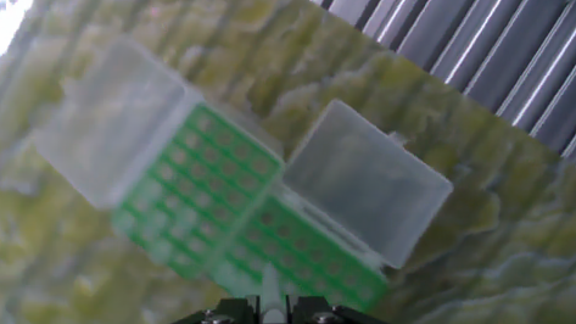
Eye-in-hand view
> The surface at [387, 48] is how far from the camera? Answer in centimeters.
54 centimeters
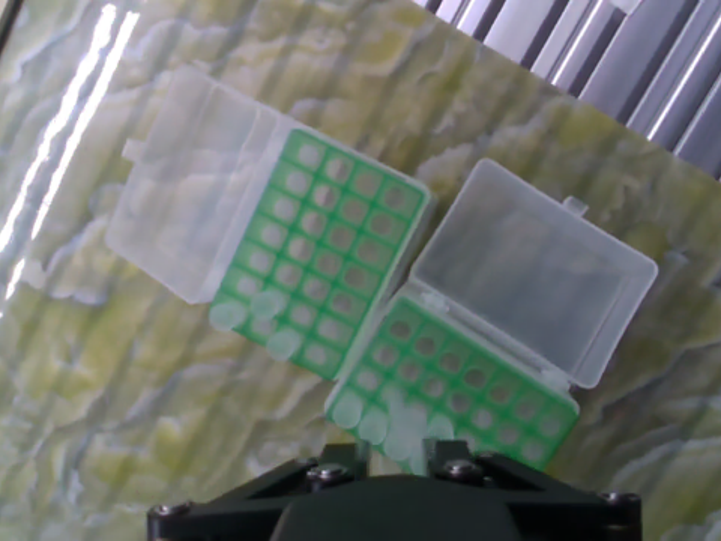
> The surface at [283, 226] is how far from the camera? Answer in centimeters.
39 centimeters
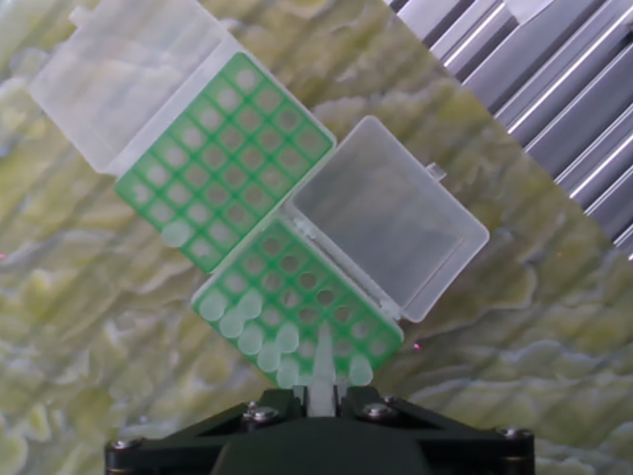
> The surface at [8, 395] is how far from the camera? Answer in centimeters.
56 centimeters
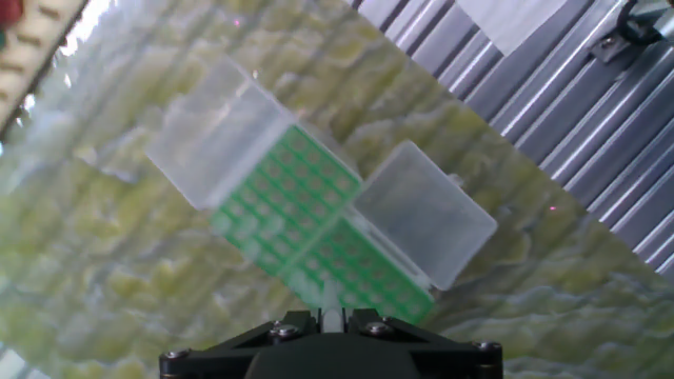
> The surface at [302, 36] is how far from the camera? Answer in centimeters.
53 centimeters
